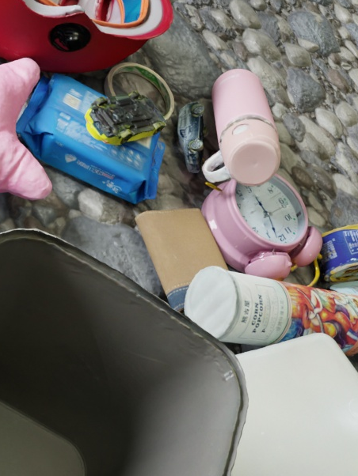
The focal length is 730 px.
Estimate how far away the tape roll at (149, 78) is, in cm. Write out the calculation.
Opposite edges: (106, 77), (175, 107)
Real span ~ 8.8 cm
Span in pixels = sqrt((175 - 106)**2 + (107 - 77)**2) = 75 px
Distance = focal length * real span / span in pixels = 730 * 8.8 / 75 = 85.7 cm
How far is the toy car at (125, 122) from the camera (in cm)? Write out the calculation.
Opposite edges: (85, 125), (163, 115)
Real span ~ 7.8 cm
Span in pixels = sqrt((163 - 85)**2 + (125 - 115)**2) = 79 px
Distance = focal length * real span / span in pixels = 730 * 7.8 / 79 = 72.1 cm
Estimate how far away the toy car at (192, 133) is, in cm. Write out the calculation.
Opposite edges: (191, 102), (190, 173)
Real span ~ 8.2 cm
Span in pixels = sqrt((191 - 190)**2 + (173 - 102)**2) = 71 px
Distance = focal length * real span / span in pixels = 730 * 8.2 / 71 = 84.3 cm
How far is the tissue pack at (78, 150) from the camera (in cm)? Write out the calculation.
Opposite edges: (24, 108), (158, 177)
Real span ~ 15.7 cm
Span in pixels = sqrt((158 - 24)**2 + (177 - 108)**2) = 151 px
Distance = focal length * real span / span in pixels = 730 * 15.7 / 151 = 75.9 cm
